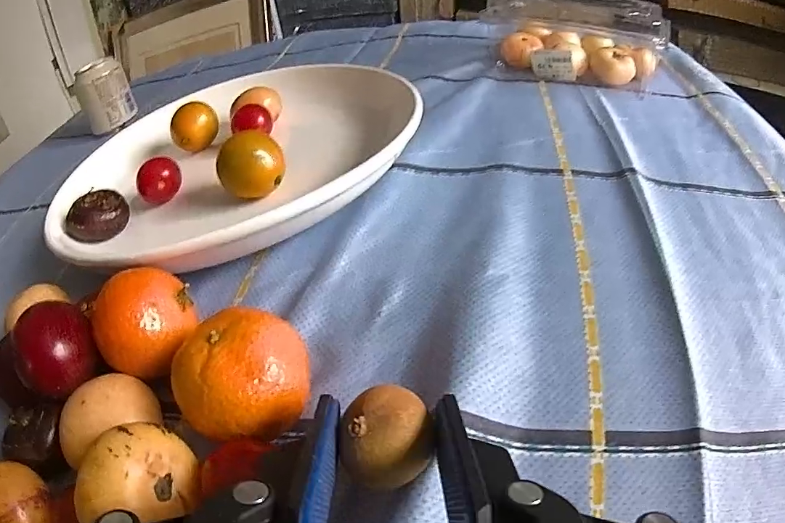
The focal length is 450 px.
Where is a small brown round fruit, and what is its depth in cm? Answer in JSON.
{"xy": [385, 429], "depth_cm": 10.9}
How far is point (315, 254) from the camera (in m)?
0.210
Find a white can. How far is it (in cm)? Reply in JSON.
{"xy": [103, 94], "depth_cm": 39.7}
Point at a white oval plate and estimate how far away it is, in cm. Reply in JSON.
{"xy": [346, 121], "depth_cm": 30.0}
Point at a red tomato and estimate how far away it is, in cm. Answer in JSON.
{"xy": [237, 458], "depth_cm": 11.3}
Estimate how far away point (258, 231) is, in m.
0.174
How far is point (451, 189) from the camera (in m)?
0.235
